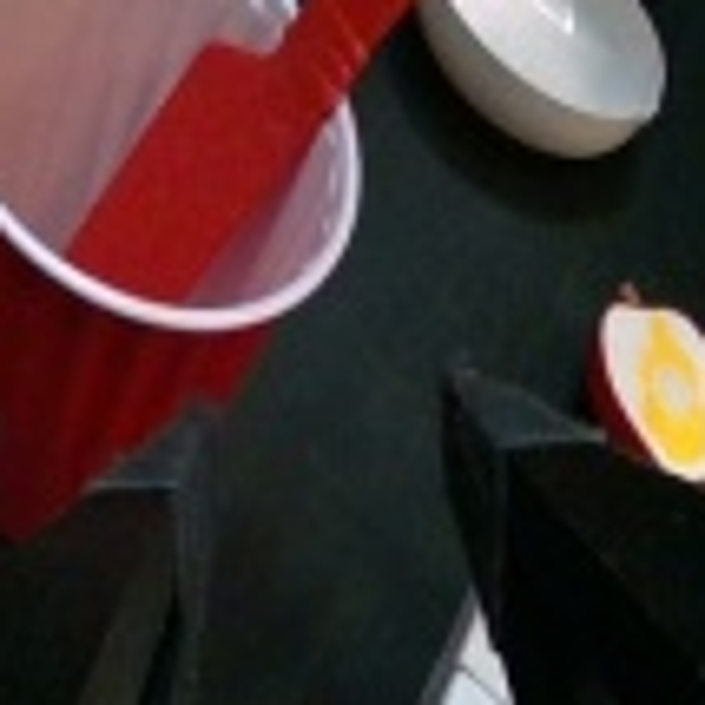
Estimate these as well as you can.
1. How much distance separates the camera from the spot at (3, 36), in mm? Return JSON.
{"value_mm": 251}
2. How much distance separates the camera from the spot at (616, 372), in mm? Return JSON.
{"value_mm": 378}
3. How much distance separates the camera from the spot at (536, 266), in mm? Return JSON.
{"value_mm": 438}
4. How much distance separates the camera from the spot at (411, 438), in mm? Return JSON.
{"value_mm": 363}
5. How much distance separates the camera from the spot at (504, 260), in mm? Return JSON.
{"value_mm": 431}
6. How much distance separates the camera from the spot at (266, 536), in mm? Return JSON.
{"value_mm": 321}
